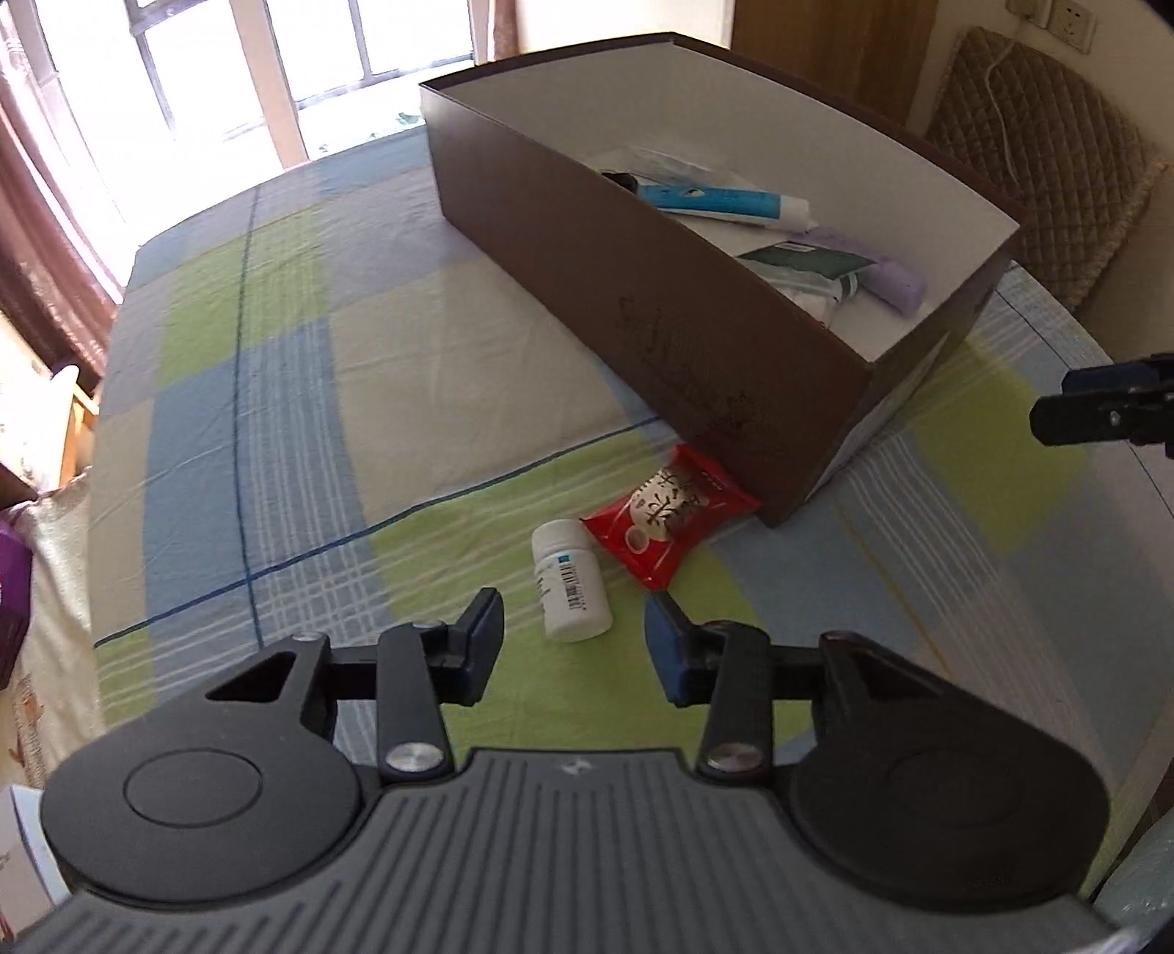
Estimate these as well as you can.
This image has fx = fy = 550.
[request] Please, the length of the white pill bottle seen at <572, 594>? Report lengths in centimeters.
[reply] 5.1 centimeters or so.
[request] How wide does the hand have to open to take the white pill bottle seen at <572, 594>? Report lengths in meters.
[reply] 0.026 meters, roughly.
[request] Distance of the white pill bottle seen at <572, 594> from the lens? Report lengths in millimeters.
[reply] The white pill bottle seen at <572, 594> sits about 213 millimeters away.
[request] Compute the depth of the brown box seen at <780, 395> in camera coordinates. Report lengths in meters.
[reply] Close to 0.196 meters.
